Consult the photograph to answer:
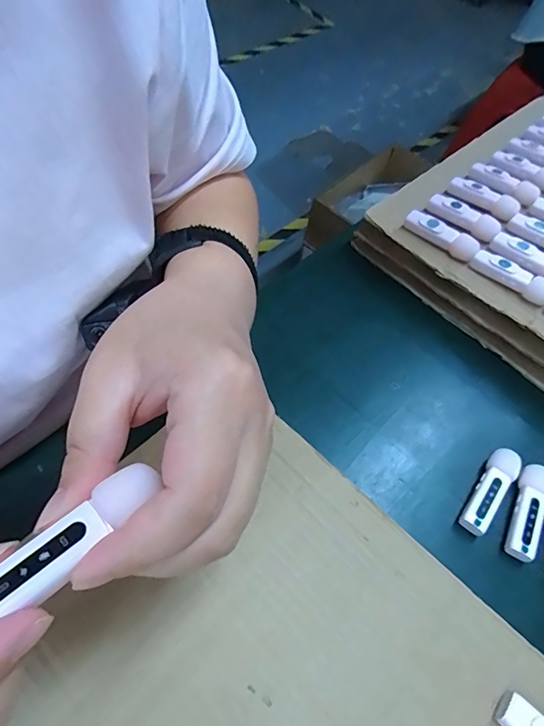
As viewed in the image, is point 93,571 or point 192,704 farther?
point 192,704

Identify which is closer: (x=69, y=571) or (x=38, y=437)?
(x=69, y=571)

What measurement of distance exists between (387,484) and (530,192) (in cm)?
30.5

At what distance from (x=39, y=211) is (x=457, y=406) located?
307 mm

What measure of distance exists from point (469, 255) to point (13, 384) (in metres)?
0.338

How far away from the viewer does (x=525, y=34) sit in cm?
118.2

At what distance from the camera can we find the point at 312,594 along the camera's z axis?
0.241 metres

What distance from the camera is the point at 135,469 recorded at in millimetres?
144

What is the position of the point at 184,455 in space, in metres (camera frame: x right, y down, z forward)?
(-0.026, 0.027, 0.130)

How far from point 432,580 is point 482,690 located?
5.2 centimetres

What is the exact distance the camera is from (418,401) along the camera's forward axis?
341 millimetres

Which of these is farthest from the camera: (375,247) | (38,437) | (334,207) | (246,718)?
(334,207)

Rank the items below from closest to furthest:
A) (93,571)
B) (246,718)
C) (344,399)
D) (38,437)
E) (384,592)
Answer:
(93,571) → (246,718) → (384,592) → (38,437) → (344,399)

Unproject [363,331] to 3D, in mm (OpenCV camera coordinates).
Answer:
(78, -27, 377)

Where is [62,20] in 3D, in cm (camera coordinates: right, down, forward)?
(-8.1, -13.2, 17.0)

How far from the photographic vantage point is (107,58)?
17.8 cm

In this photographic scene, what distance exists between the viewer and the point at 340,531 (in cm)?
26.0

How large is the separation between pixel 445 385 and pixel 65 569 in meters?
0.305

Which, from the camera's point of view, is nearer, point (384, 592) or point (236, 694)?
point (236, 694)

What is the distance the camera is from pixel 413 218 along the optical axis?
1.243 ft

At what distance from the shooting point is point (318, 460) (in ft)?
0.922

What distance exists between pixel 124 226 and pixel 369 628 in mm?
247

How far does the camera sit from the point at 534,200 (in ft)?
1.313
